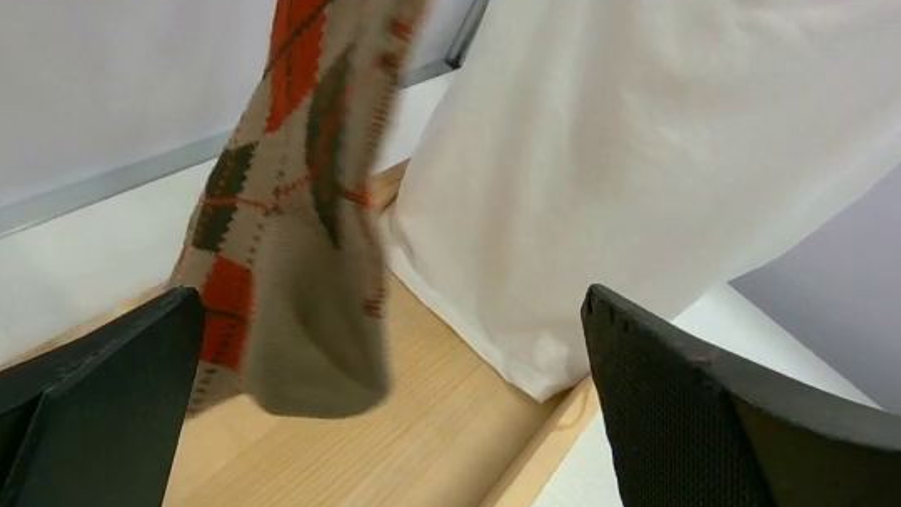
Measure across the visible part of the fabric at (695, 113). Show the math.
True span ≈ 23.0 cm
Edge pixels: (481, 28), (871, 184)
Apparent span = √((871 − 481)² + (184 − 28)²) = 420 px
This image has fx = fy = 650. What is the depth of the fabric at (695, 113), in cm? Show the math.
Distance from the camera = focal length × true span / apparent span = 650 × 23.0 / 420 = 35.6 cm
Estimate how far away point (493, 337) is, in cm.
50.0
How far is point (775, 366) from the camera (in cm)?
62.8
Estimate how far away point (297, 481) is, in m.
0.38
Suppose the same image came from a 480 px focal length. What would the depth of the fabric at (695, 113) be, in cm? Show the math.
Distance from the camera = focal length × true span / apparent span = 480 × 23.0 / 420 = 26.3 cm
